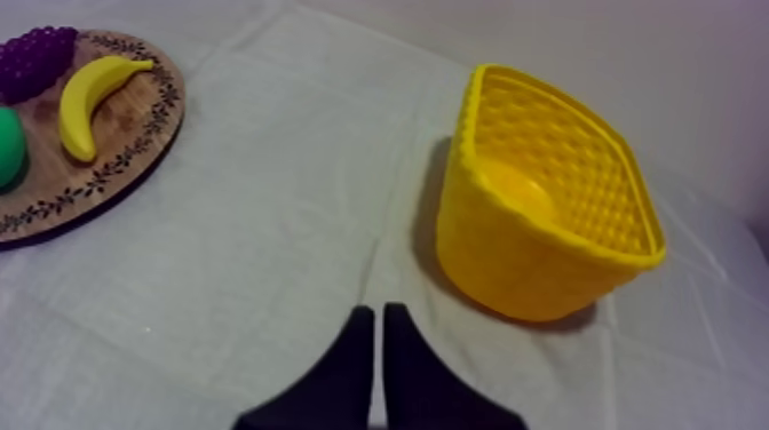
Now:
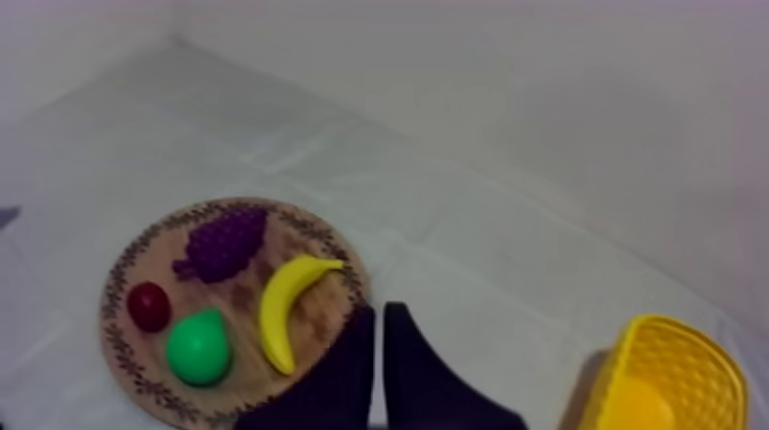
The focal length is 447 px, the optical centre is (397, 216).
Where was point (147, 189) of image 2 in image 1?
out of view
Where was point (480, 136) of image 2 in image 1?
out of view
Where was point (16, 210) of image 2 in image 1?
out of view
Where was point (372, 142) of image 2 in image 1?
out of view
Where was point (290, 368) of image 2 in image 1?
[90, 154]
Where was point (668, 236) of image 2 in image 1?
[507, 43]
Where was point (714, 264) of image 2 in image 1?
[562, 71]
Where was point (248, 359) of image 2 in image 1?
[47, 160]
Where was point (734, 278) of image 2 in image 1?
[586, 85]
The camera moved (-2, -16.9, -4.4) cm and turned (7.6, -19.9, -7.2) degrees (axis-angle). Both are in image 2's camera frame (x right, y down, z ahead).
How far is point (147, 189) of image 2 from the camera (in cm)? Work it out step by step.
In image 1: out of view, so can't triangulate
Estimated depth ≈ 55.7 cm
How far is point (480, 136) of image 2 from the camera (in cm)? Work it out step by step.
In image 1: out of view, so can't triangulate
Estimated depth ≈ 65.7 cm
